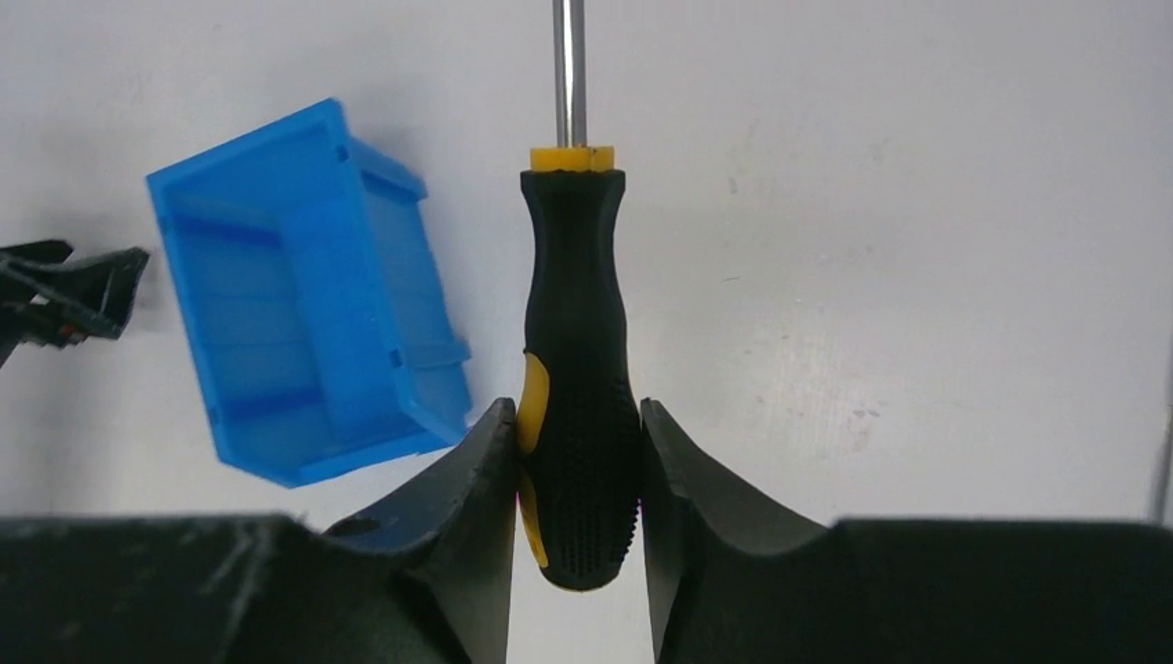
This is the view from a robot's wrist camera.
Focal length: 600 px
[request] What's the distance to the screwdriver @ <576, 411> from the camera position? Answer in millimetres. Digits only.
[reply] 123
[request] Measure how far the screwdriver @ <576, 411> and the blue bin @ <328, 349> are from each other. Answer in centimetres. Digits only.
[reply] 44
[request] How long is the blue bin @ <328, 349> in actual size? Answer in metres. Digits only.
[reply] 0.24
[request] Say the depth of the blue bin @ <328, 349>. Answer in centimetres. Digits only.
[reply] 50
